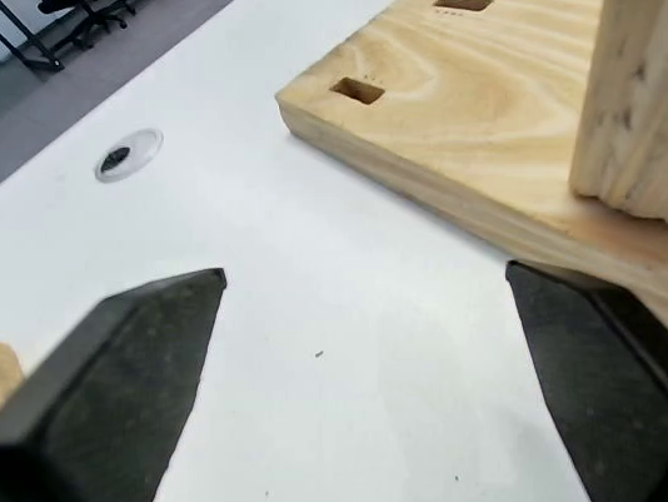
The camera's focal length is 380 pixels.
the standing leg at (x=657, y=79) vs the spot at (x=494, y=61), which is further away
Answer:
The spot at (x=494, y=61).
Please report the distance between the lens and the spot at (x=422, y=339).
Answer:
14.1 cm.
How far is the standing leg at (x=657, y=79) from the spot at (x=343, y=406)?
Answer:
12.8 cm.
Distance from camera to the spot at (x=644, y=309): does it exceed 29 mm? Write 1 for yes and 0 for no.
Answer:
1
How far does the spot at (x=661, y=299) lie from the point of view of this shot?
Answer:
10.9 cm.
